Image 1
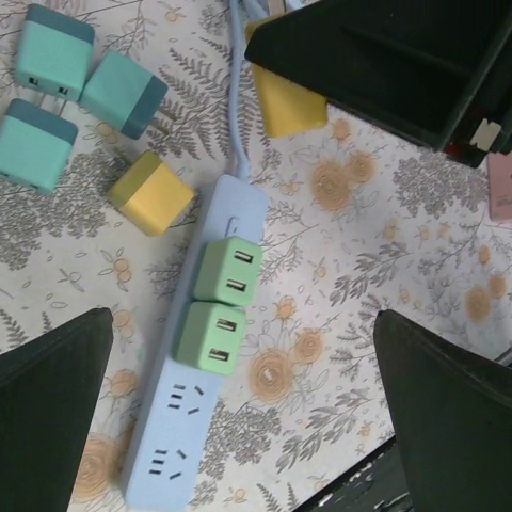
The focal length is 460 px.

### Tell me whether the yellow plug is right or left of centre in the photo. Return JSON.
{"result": "left"}

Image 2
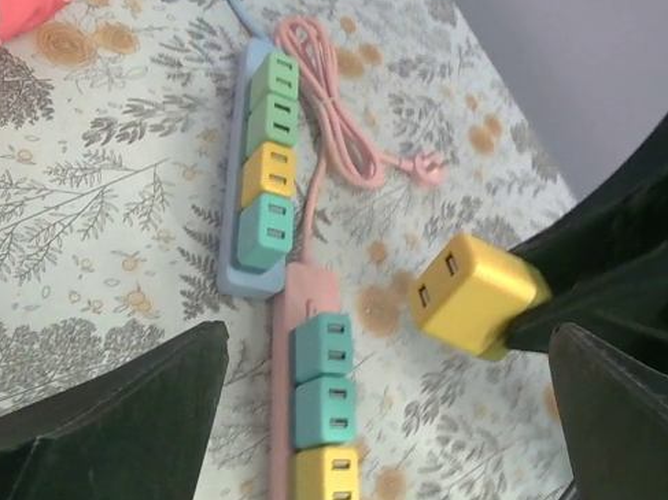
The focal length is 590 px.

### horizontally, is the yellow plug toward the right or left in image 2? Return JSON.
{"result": "right"}

